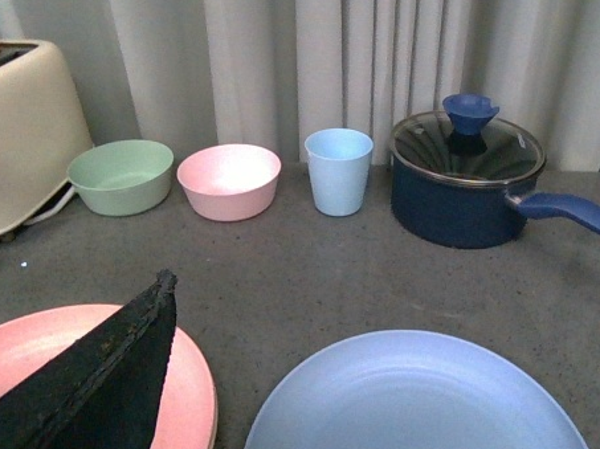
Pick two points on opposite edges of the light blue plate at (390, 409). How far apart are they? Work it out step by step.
Actual span ~ 20.9 cm
Opposite edges: (260, 410), (563, 410)
Apparent span = 563 - 260 = 303 px
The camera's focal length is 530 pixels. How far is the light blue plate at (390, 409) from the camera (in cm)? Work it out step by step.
Depth = focal length * actual span / apparent span = 530 * 20.9 / 303 = 36.6 cm
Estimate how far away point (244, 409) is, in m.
0.39
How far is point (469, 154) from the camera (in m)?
0.56
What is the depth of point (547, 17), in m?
0.62
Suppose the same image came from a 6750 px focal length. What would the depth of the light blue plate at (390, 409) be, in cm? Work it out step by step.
Depth = focal length * actual span / apparent span = 6750 * 20.9 / 303 = 465.6 cm
